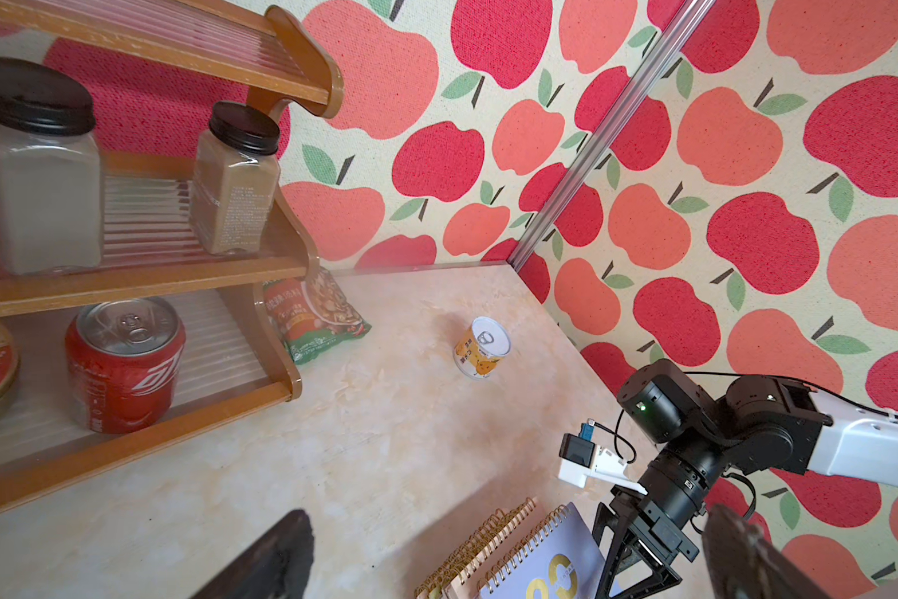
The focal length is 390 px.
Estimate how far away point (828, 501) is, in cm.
68.2
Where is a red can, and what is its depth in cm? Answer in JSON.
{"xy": [125, 339], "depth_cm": 27.1}
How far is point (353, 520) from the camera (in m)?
0.387
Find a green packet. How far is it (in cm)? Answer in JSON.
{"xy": [315, 320], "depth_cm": 48.5}
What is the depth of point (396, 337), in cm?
58.2
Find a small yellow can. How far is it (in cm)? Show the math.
Location: (483, 346)
Edge pixels: (464, 372), (500, 324)
Apparent size = sqrt((500 - 464)^2 + (372 - 324)^2) = 60 px
True size: about 9.3 cm
Depth = focal length * true size / apparent size = 390 * 9.3 / 60 = 60.5 cm
